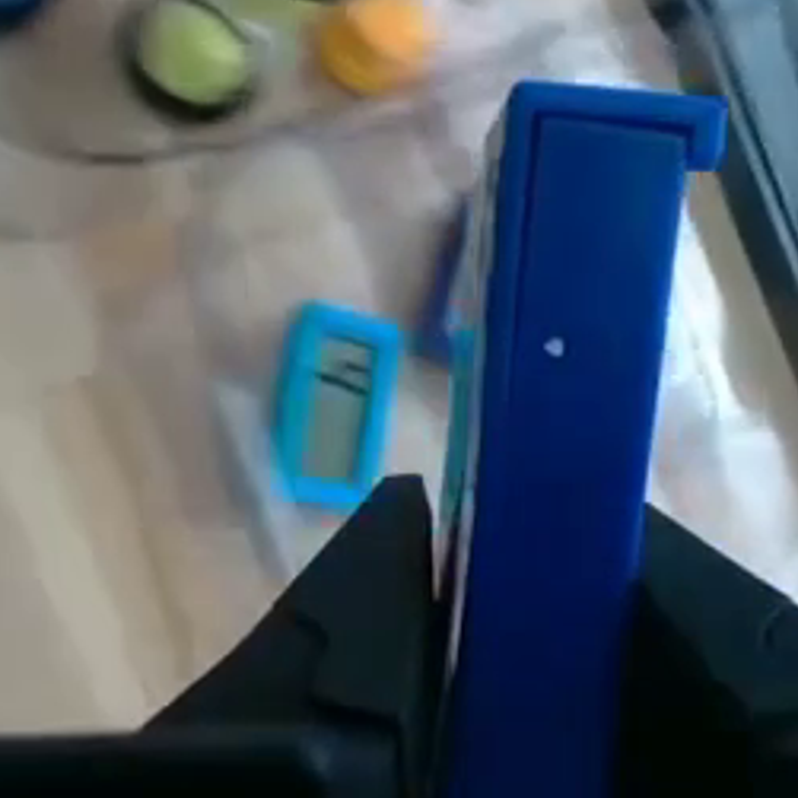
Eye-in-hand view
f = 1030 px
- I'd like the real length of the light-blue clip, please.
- approximately 6.4 cm
